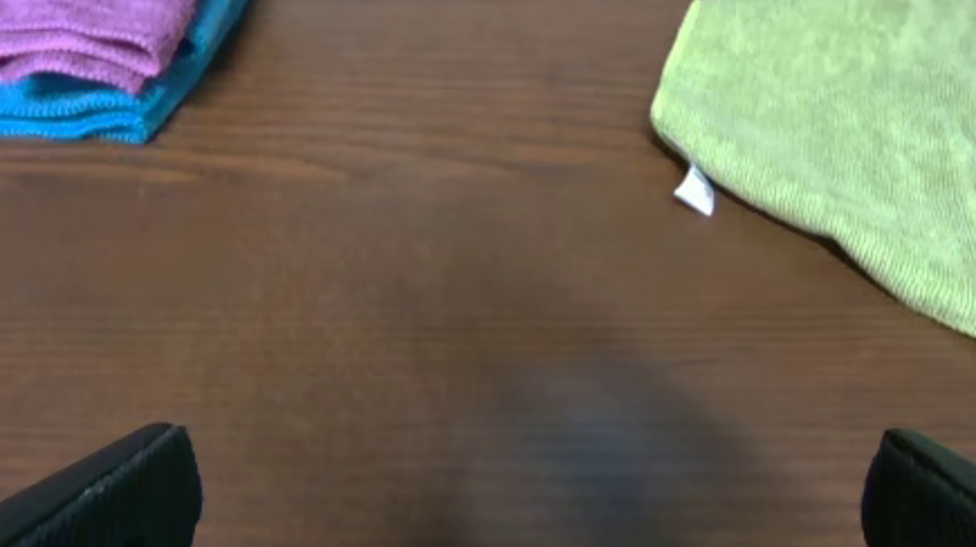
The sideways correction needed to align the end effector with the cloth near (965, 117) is twenty-two centimetres to the right.
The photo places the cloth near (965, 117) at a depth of thirty-seven centimetres.
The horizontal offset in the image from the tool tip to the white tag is seven centimetres to the right.
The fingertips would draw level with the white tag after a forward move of twenty-one centimetres.
